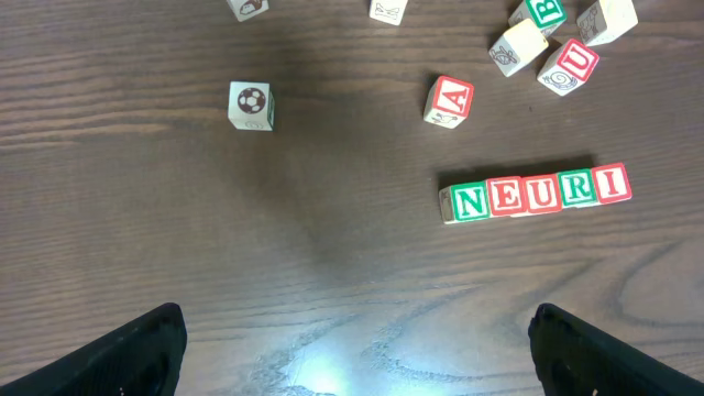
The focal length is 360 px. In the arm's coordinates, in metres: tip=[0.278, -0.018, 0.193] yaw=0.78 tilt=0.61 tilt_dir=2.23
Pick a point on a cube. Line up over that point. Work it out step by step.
Cube: at (519, 45)
Going straight down, the gripper lands at: (332, 276)
Gap right in the image ≈ 0.152 m
Gap up in the image ≈ 0.192 m
Image right, in the arm's axes = (cos(yaw), sin(yaw)) = (cos(0.78), sin(0.78)) = (0.711, 0.703)
Image up, in the arm's axes = (-sin(yaw), cos(yaw)) = (-0.703, 0.711)
Move = gap right × image right + gap up × image up = 0.152 × (0.711, 0.703) + 0.192 × (-0.703, 0.711) = (-0.027, 0.243) m
New position = tip + move = (0.278, -0.018) + (-0.027, 0.243) = (0.251, 0.225) m
Length of the move = √((-0.027)² + 0.243²) = 0.244 m
Lined up already (within 0.02 m)? 0.244 ≥ 0.02, so no
